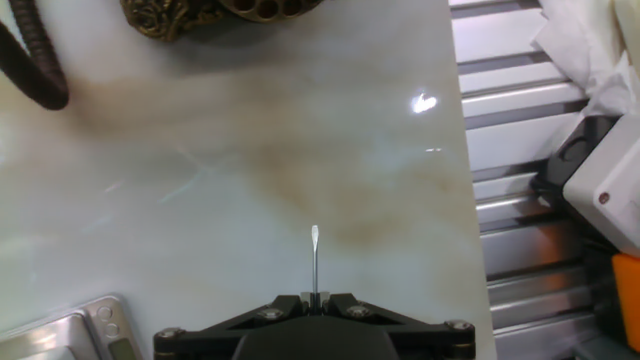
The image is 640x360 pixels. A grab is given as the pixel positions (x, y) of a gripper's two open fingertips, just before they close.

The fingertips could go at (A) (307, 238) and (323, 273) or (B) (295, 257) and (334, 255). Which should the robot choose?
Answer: B

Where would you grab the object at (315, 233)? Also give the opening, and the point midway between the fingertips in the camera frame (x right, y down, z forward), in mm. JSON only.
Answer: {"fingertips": [[295, 246], [334, 244]], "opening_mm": 28, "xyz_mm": [-6, 50, 326]}

